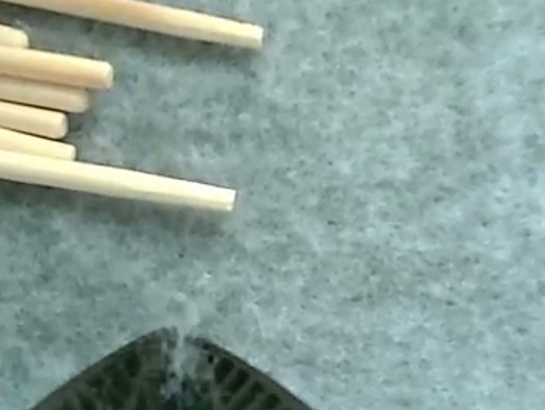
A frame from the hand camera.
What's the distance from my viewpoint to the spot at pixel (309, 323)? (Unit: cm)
I'd estimate 13.8 centimeters.
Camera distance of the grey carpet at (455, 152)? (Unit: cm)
It's about 14.5 centimeters away.
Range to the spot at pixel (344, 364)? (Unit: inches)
It's 5.4 inches away.
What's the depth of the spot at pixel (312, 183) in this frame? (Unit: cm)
The spot at pixel (312, 183) sits about 14.3 centimeters away.
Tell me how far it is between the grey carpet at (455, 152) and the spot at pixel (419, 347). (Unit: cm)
Just about 4.0 centimeters.
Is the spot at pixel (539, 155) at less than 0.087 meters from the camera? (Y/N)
N.
